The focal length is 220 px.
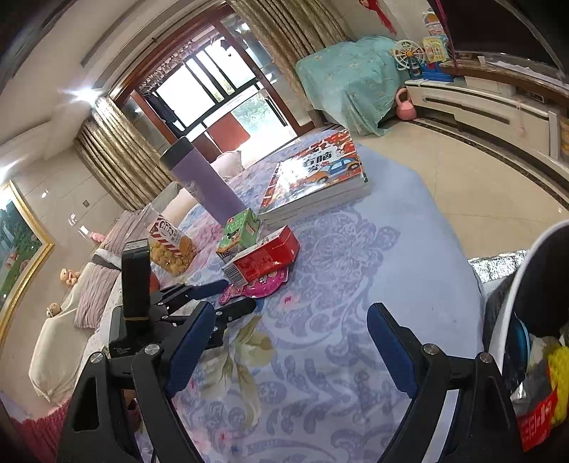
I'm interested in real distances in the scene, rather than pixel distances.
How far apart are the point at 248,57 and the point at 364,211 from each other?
252.3 cm

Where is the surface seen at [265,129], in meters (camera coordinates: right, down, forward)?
(-0.395, -1.936, 3.336)

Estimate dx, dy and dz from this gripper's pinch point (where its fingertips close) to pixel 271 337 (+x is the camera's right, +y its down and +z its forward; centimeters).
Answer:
(-1.7, 4.7, 5.5)

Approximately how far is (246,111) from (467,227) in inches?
140.43

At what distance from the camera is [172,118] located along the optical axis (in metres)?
2.893

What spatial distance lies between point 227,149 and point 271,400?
3.889 meters

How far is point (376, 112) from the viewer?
4.150 feet

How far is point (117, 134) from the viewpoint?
5.675 feet

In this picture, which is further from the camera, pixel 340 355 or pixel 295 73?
pixel 295 73

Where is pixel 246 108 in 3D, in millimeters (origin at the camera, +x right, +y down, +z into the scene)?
(-709, -2240, 3078)

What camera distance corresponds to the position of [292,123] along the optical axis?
2.273 metres

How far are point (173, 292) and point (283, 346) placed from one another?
0.169 metres

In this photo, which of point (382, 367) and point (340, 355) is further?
point (340, 355)

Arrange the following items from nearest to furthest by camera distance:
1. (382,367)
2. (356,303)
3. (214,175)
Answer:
(382,367) → (356,303) → (214,175)

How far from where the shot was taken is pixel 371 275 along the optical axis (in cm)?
17.3

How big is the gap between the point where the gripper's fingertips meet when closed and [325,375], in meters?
0.062

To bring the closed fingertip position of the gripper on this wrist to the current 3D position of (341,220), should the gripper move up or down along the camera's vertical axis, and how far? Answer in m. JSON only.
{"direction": "up", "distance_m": 0.063}

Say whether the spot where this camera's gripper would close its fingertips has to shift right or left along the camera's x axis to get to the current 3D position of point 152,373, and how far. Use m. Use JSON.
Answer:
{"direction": "left", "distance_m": 0.047}

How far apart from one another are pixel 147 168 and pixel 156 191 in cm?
32.5

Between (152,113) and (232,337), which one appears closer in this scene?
(232,337)

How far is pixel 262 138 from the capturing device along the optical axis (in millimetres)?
3235

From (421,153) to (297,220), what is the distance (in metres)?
1.097

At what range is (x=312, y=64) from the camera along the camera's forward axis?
150.8 centimetres

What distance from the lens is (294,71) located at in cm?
172.9

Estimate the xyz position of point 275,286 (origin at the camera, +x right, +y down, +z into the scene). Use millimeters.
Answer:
(-14, 44, 222)

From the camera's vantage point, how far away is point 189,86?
2.695m

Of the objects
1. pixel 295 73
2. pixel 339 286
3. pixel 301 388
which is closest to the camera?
pixel 301 388
